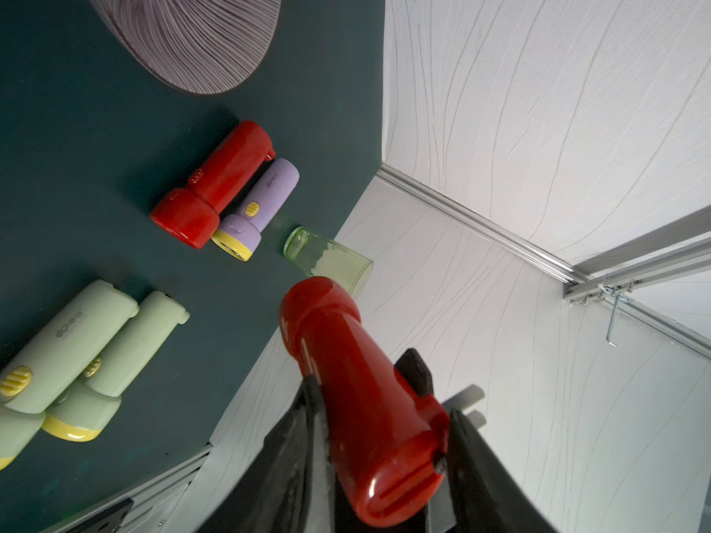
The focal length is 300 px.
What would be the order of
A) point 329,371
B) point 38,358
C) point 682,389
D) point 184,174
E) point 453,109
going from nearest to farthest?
1. point 329,371
2. point 38,358
3. point 184,174
4. point 453,109
5. point 682,389

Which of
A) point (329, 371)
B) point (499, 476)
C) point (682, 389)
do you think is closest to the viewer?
point (499, 476)

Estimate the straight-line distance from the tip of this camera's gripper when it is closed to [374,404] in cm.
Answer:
0.9

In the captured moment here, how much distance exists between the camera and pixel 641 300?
0.633 metres

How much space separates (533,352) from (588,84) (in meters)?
0.527

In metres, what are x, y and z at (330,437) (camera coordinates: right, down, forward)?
(-0.007, 0.049, 0.094)

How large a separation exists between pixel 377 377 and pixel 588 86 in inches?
18.29

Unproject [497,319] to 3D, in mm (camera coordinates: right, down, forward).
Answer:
(344, 118, 697)

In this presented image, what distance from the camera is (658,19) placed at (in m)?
0.271

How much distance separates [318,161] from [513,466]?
2.256ft

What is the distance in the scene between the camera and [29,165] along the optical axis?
0.183 metres

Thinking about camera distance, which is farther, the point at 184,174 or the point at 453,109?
the point at 453,109

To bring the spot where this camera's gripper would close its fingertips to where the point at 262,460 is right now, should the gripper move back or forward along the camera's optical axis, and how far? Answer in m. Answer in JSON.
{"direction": "back", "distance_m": 0.024}

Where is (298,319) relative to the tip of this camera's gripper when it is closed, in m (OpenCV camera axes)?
(-0.035, -0.024, 0.052)

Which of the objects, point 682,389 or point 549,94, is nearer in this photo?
point 549,94

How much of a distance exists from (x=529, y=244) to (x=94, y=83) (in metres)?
0.788

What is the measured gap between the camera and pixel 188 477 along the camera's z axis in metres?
0.632

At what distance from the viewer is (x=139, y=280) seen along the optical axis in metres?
0.292

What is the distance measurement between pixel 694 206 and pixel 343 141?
21.24 inches

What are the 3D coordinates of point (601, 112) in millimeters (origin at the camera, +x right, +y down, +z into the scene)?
(333, -195, 372)

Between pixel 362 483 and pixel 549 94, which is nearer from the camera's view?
pixel 362 483

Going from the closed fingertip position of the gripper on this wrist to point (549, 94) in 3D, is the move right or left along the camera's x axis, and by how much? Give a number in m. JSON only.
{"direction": "right", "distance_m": 0.267}

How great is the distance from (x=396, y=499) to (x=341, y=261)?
0.403 metres

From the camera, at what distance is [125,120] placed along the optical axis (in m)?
0.212

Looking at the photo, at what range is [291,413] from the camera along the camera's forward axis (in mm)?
90

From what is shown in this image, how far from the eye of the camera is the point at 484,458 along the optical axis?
7.1cm

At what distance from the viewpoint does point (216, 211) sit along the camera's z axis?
0.278 meters
